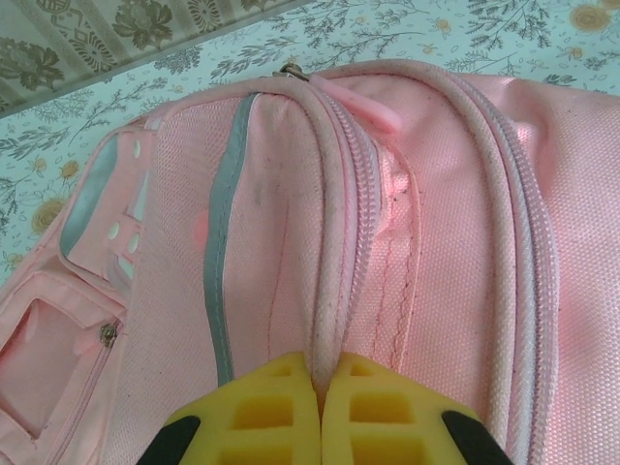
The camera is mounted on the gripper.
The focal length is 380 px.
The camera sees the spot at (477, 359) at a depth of 10 centimeters.
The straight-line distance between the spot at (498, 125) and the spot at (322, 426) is 11 centimeters.
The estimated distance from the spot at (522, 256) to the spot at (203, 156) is 11 centimeters.
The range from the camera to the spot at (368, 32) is 43 centimeters.
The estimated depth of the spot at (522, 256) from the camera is 11 centimeters.
